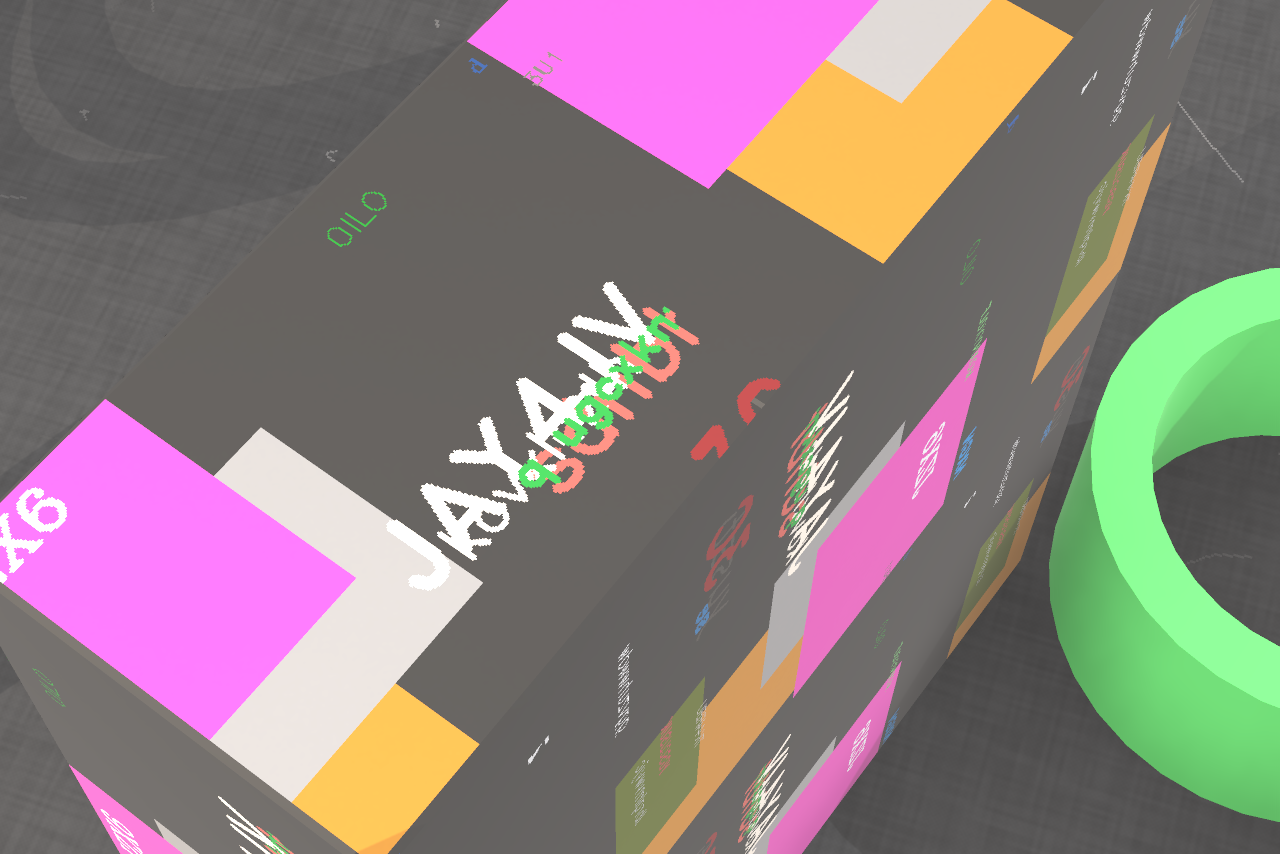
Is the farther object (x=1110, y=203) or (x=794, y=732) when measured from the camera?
(x=794, y=732)

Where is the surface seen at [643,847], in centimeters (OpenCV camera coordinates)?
(0.0, 5.7, 30.7)

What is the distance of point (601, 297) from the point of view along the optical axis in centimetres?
24.4

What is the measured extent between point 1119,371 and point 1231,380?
0.037 meters

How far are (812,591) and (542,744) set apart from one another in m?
0.081

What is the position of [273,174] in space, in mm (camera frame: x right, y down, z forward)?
(-83, -57, 515)

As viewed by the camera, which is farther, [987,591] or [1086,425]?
[1086,425]

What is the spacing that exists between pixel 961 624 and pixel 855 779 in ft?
0.121

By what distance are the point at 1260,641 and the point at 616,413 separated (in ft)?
0.682

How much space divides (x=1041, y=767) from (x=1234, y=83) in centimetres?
18.0

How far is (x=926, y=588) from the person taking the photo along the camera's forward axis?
38.7 cm

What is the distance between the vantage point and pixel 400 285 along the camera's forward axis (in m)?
0.245

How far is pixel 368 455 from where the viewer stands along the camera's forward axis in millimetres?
235

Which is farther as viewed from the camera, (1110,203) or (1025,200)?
(1110,203)

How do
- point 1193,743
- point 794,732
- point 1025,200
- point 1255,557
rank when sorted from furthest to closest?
point 1255,557, point 1193,743, point 794,732, point 1025,200

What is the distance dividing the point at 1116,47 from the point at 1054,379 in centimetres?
10.6

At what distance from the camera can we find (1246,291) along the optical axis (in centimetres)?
44.4

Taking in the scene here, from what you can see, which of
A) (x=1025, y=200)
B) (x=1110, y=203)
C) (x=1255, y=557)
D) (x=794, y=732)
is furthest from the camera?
(x=1255, y=557)

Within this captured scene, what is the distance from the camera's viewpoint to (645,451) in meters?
0.235

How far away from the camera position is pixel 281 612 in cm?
22.6

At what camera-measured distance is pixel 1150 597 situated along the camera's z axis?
411 millimetres

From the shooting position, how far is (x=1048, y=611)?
0.462m

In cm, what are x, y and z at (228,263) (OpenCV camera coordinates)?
(-9.1, -3.6, 50.3)
